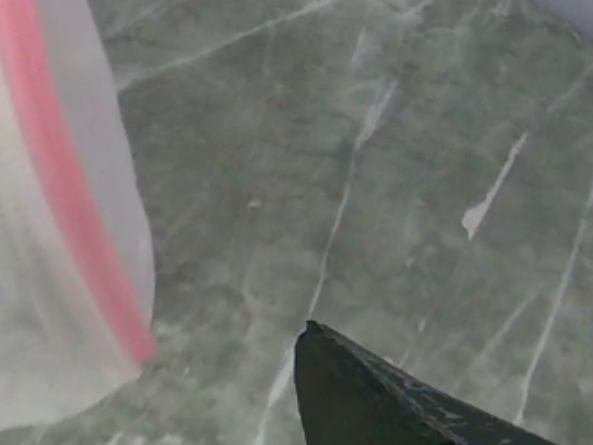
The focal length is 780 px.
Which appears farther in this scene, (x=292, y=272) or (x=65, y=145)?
(x=292, y=272)

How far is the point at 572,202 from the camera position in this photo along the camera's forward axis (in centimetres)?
35.8

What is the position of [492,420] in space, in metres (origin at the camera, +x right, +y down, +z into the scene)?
(0.023, 0.024, 0.102)

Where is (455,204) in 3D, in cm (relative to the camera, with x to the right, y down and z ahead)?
(6.2, -0.7, 34.4)

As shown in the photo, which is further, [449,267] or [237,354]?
[449,267]

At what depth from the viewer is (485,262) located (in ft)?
1.138

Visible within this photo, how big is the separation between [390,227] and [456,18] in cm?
9.1

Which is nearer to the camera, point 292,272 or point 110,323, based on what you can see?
point 110,323

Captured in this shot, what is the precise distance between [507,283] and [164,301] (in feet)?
0.468

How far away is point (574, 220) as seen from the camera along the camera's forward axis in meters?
0.358

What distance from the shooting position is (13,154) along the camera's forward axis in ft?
0.559

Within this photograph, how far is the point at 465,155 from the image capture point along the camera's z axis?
346mm

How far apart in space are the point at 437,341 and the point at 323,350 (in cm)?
21.5

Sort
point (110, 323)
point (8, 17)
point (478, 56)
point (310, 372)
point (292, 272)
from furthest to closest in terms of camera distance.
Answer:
point (478, 56)
point (292, 272)
point (110, 323)
point (8, 17)
point (310, 372)

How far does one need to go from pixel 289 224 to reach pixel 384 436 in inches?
8.71

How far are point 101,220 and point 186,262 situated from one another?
0.129 meters

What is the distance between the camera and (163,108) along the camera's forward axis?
0.312 metres

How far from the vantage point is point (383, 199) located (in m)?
0.336

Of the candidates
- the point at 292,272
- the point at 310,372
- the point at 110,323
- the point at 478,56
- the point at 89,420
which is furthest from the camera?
the point at 478,56

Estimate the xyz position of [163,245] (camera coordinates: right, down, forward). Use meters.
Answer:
(-0.054, 0.009, 0.310)

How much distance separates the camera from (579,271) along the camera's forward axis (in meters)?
0.358

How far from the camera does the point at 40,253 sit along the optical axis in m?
0.178

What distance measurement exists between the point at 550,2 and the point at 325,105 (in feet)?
0.352
